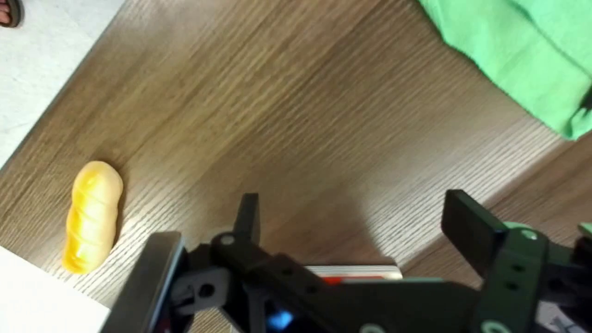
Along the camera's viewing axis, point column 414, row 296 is 0.090 metres out.
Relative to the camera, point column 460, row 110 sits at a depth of 0.241 metres.
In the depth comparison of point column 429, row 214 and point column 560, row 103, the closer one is point column 560, row 103.
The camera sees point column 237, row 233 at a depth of 0.119 metres.
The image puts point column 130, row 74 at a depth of 0.225 metres.
